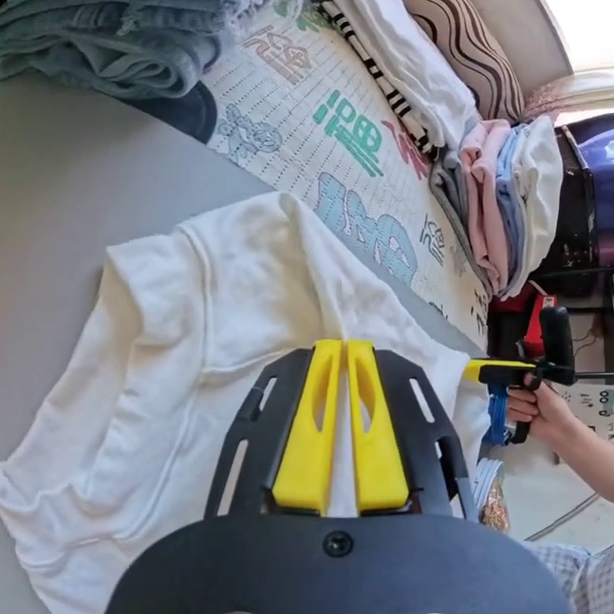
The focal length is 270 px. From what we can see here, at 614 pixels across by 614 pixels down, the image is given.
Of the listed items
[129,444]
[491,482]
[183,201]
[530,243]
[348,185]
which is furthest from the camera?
[491,482]

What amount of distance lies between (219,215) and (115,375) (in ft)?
0.369

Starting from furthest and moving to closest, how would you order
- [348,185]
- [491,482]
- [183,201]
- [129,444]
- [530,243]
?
[491,482]
[530,243]
[348,185]
[183,201]
[129,444]

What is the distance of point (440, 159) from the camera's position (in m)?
0.365

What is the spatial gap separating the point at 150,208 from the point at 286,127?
15.3cm

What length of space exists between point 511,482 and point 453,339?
1.202 meters

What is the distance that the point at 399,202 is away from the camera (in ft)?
1.047

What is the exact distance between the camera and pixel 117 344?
126mm

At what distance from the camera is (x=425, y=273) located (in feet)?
1.125

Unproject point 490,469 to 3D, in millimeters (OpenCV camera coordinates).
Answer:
(749, 671, 797)

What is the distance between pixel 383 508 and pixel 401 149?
1.370ft

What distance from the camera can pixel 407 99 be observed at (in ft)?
1.065

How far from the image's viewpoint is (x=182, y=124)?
16.4 centimetres

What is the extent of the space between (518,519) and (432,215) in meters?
1.421

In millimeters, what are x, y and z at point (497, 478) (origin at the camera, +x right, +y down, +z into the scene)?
(785, 715, 771)

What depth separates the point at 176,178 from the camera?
0.162m

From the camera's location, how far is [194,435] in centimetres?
14.9

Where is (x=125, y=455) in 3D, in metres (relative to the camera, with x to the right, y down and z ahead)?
(-0.105, 0.078, 0.116)

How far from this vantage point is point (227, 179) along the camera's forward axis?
185mm

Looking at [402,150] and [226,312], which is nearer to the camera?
[226,312]

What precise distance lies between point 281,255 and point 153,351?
4.20 inches

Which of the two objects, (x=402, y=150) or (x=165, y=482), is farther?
(x=402, y=150)

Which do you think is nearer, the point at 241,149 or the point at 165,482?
the point at 165,482
